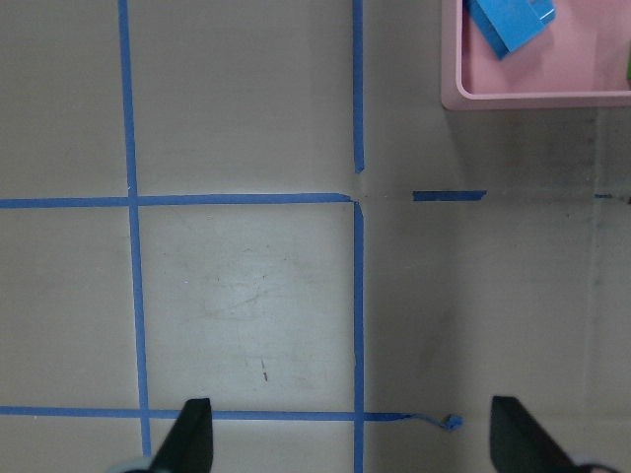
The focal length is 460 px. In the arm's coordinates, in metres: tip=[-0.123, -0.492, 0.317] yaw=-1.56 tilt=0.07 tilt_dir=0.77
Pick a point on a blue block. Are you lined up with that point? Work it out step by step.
Blue block: at (511, 22)
Spot straight below the gripper: (347, 273)
Error right in the picture ≈ 0.153 m
Error up in the picture ≈ 0.235 m
Picture right, in the arm's axes = (cos(yaw), sin(yaw)) = (cos(-1.56), sin(-1.56)) = (0.011, -1.000)
Picture up, in the arm's axes = (-sin(yaw), cos(yaw)) = (1.000, 0.011)
Move = error right × picture right + error up × picture up = 0.153 × (0.011, -1.000) + 0.235 × (1.000, 0.011) = (0.237, -0.150) m
Target = tip + move = (-0.123, -0.492) + (0.237, -0.150) = (0.114, -0.642) m
Distance to move = √(0.237² + (-0.150)²) = 0.280 m
Lined up (within 0.02 m)? 0.280 ≥ 0.02, so no
